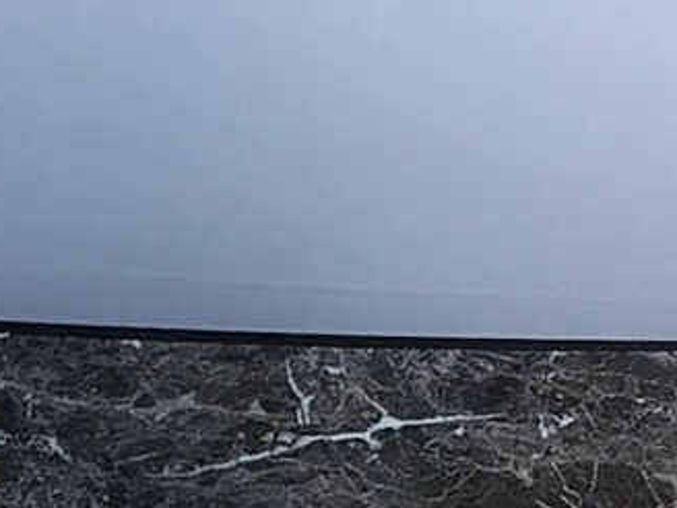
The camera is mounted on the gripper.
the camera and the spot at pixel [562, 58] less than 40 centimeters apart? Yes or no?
No
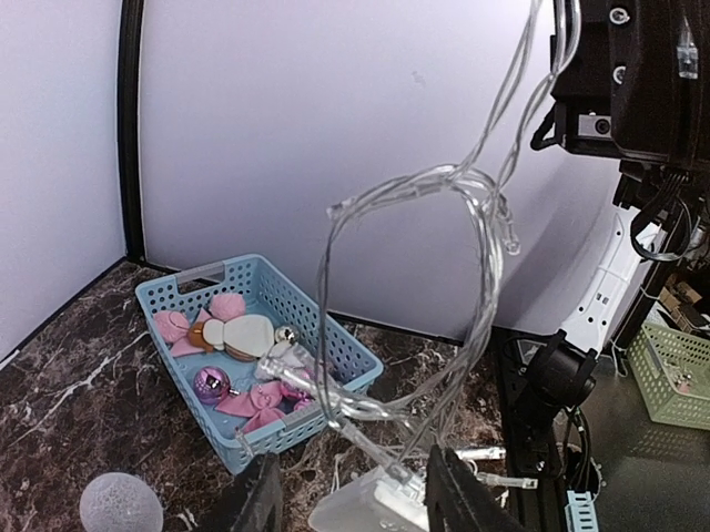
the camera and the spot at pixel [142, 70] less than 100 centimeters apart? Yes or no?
Yes
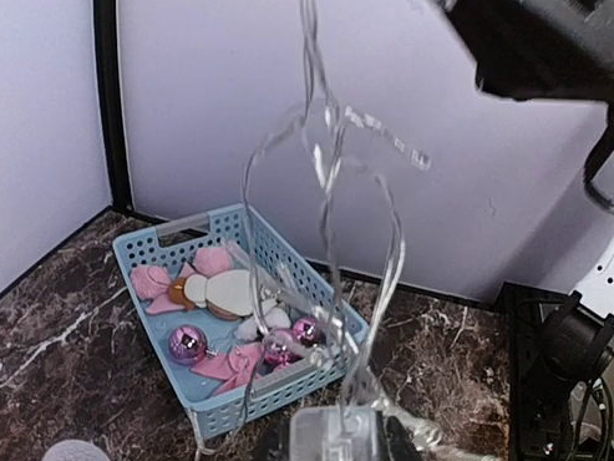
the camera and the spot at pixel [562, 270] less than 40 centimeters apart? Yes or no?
No
